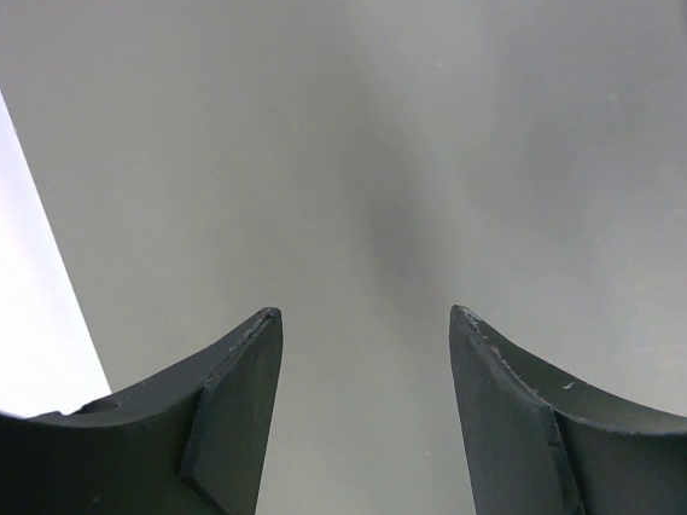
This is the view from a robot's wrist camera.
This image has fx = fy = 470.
Does the camera see the spot at x=99, y=119 from a shorter distance than the spot at x=405, y=206?
no
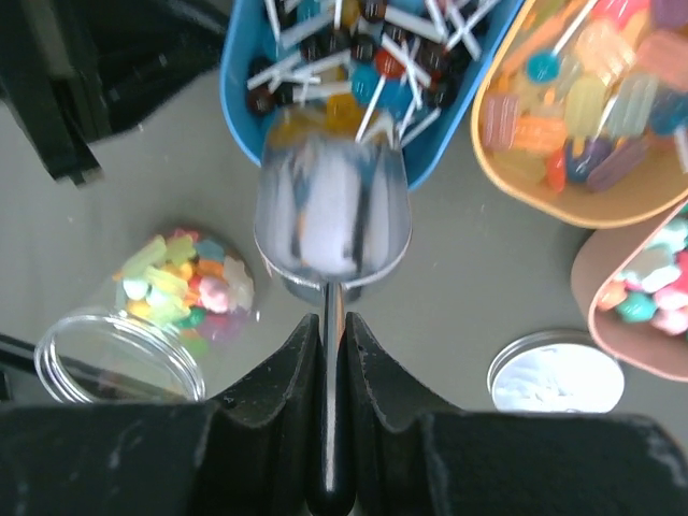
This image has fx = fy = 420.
Does the camera see the spot at x=252, y=266 from a shorter distance than the spot at x=380, y=77?
no
